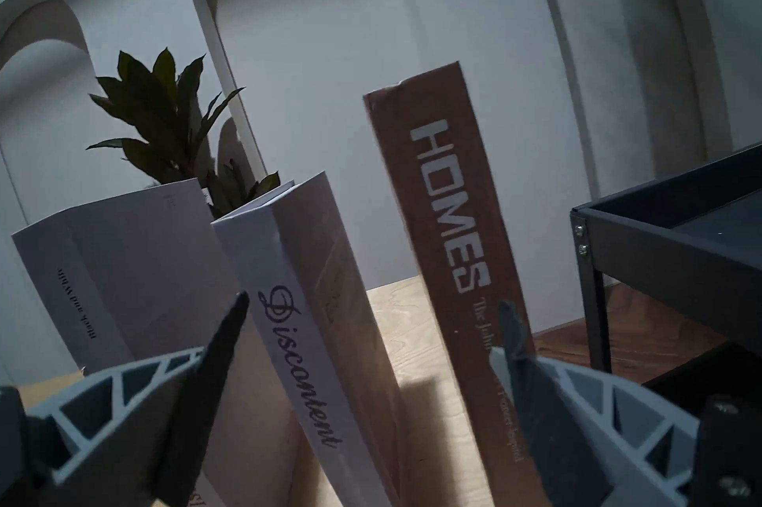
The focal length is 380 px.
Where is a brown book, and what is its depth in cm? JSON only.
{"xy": [423, 121], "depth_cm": 14.8}
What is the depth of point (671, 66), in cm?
153.6
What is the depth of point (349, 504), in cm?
21.0
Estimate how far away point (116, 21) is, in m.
1.345
